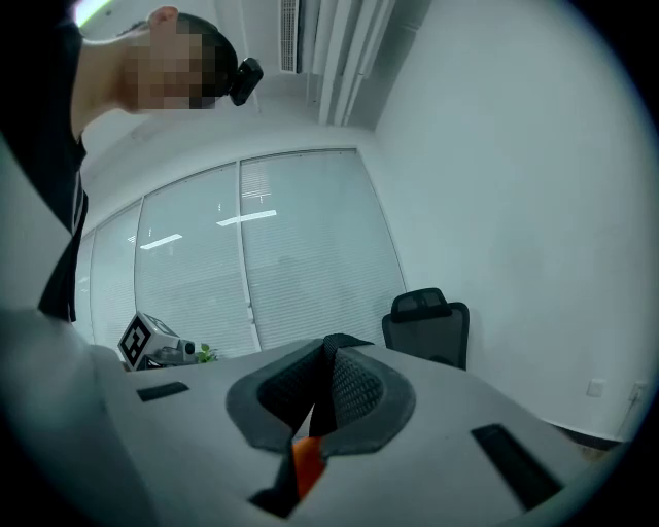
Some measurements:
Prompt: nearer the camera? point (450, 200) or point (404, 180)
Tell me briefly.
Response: Point (450, 200) is closer.

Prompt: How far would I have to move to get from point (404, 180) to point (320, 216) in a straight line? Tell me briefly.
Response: About 0.777 metres apart.

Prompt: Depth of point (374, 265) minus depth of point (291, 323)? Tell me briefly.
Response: Close to 0.177 metres.

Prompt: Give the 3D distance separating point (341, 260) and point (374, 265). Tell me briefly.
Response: Just about 0.253 metres.

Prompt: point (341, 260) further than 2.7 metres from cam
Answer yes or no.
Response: no

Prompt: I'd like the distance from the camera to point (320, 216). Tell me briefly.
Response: Roughly 1.143 metres.

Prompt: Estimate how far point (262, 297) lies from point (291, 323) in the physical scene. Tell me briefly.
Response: That's roughly 0.257 metres.

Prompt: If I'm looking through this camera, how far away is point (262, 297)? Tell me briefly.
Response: Its depth is about 0.955 metres.

